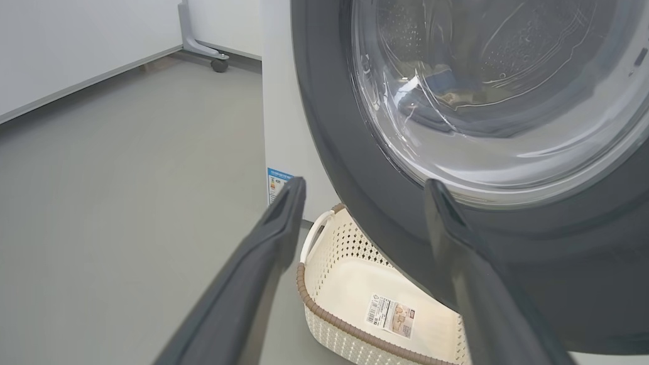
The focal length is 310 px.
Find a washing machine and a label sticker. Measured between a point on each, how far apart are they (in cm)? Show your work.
Washing machine: pixel (516, 61), depth ≈ 39.7 cm
Label sticker: pixel (391, 315), depth ≈ 52.7 cm
Offset across the image ≈ 43.2 cm
Depth offset = 52.7 - 39.7 = 13.0 cm
Straight-line distance = √(offset across the image² + depth offset²) = √(43.2² + 13.0²) = 45.1 cm
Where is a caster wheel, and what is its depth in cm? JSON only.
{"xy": [217, 64], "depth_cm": 117.9}
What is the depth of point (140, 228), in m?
0.61
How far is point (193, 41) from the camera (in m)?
1.19
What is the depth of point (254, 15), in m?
1.07
